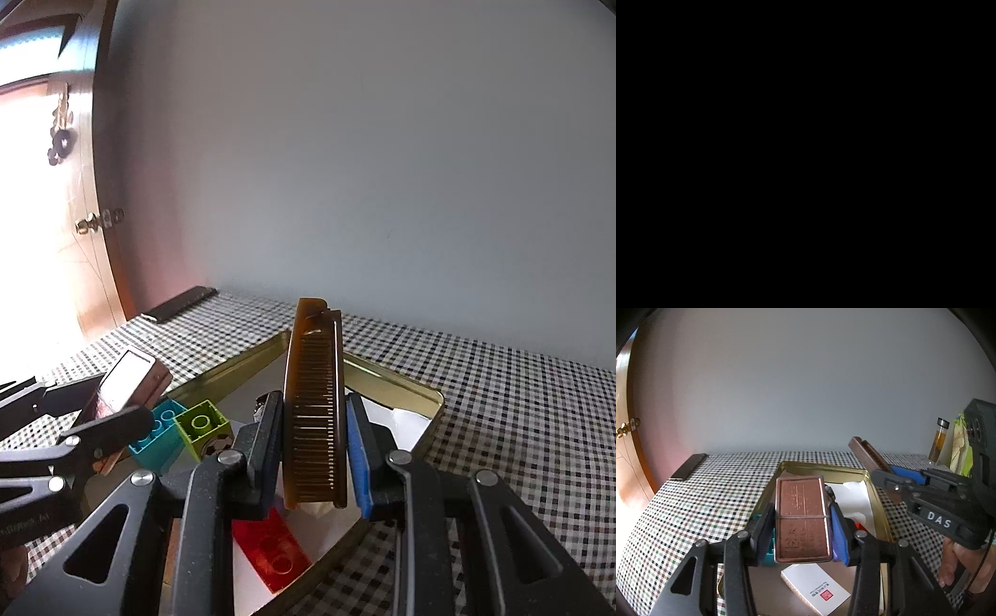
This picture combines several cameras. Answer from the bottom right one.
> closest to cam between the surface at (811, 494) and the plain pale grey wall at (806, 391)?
surface at (811, 494)
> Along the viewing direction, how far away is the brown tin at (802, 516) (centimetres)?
10.6
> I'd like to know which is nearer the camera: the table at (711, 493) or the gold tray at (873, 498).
gold tray
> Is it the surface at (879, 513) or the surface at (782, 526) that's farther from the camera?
surface at (879, 513)
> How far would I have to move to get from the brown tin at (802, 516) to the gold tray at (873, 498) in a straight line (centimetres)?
19.3
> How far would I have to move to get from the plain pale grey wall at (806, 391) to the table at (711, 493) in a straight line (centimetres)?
38.5
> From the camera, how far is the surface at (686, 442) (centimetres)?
44.8
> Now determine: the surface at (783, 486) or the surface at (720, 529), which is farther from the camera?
surface at (720, 529)
